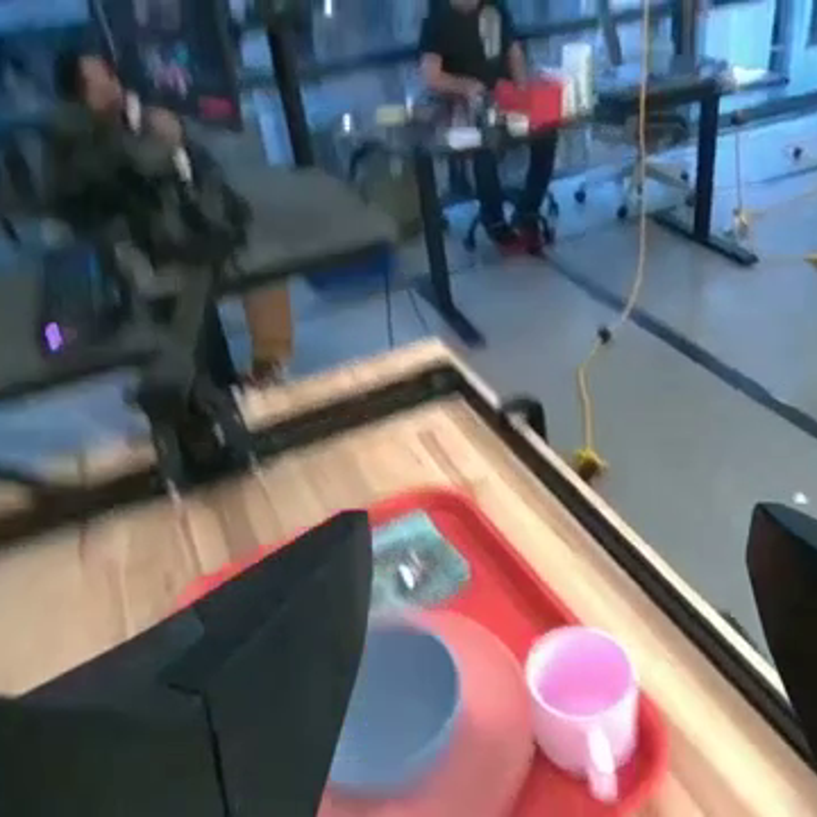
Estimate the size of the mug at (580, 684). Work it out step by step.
Physical size ≈ 11.2 cm
Opposite edges: (580, 627), (580, 775)
Apparent size = 775 − 627 = 148 px
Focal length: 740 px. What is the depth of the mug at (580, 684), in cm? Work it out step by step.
Depth = focal length × physical size ÷ apparent size = 740 × 11.2 ÷ 148 = 56.0 cm
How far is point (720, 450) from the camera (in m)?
2.301
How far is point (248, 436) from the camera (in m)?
1.015
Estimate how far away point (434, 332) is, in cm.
316.0
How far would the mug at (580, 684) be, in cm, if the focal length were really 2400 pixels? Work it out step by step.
Depth = focal length × physical size ÷ apparent size = 2400 × 11.2 ÷ 148 = 181.6 cm
